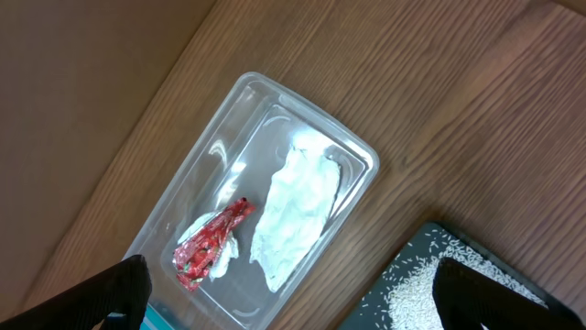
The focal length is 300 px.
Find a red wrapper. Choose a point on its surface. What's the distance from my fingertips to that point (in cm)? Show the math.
Where the fingertips would meet: pixel (289, 273), depth ≈ 9.5 cm
Red wrapper: pixel (196, 255), depth ≈ 40.1 cm
Forward = object depth − fingertip depth = 40.1 − 9.5 = 30.6 cm
Right of the fingertips ≈ -12.7 cm
Down from the fingertips ≈ 8.9 cm
Distance = √(forward² + right² + down²) = √(30.6² + (-12.7)² + 8.9²) = 34.3 cm
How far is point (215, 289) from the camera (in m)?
0.442
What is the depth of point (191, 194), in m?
0.442
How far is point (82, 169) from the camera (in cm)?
47.2
